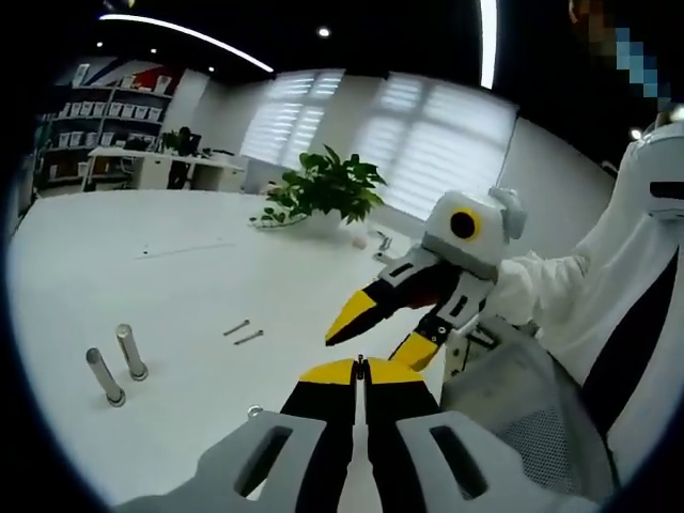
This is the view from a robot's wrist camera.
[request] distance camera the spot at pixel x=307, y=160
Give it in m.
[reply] approx. 0.818m
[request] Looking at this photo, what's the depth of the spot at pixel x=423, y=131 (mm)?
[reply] approx. 2224mm
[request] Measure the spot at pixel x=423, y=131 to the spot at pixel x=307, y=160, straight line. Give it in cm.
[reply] approx. 202.7cm
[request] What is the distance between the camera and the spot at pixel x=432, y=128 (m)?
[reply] approx. 2.180m
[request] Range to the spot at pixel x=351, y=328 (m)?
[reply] approx. 0.163m
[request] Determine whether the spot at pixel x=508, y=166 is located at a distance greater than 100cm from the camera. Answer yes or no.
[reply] yes
